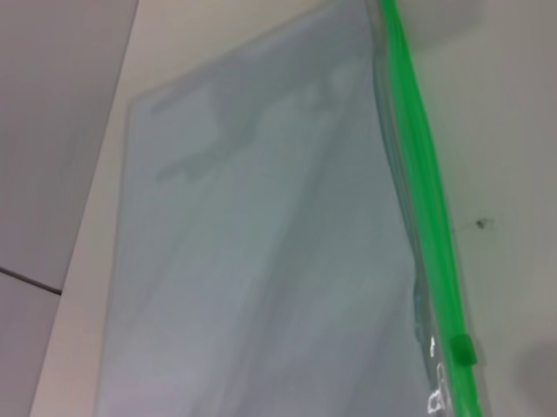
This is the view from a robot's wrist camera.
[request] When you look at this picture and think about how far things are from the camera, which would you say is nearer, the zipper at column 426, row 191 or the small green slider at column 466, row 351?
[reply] The small green slider is closer to the camera.
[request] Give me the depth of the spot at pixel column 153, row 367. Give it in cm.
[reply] The depth is 32.0 centimetres.
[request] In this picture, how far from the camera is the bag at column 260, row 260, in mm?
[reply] About 311 millimetres.
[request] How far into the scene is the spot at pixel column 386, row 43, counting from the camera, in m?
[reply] Maybe 0.332 metres.
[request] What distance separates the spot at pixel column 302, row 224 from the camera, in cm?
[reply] 30.6 centimetres, roughly.
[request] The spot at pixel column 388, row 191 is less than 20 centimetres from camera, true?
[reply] nope
